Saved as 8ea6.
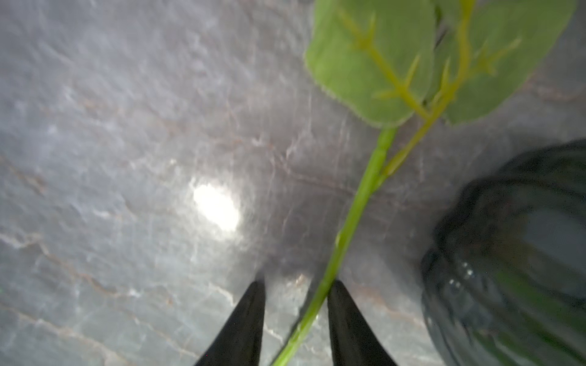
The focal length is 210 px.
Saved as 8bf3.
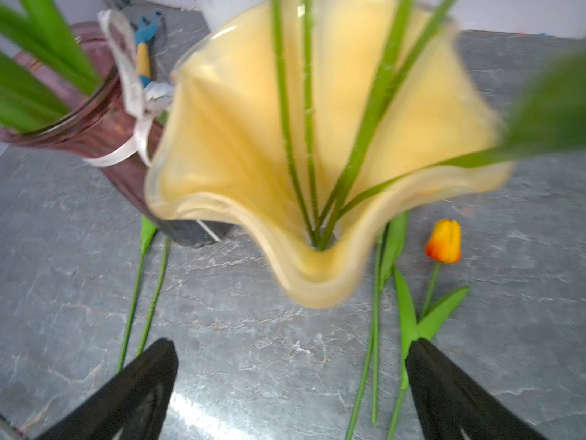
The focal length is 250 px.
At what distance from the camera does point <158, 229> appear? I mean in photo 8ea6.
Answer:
Roughly 90mm from the viewpoint.
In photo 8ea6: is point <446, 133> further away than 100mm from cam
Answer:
Nope
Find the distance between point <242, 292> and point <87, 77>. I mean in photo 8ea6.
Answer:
102mm or so.
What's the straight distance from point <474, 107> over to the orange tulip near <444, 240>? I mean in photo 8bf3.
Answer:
~207mm
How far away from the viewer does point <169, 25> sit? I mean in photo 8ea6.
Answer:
Approximately 71mm.
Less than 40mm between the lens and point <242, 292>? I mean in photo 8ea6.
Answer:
Nope
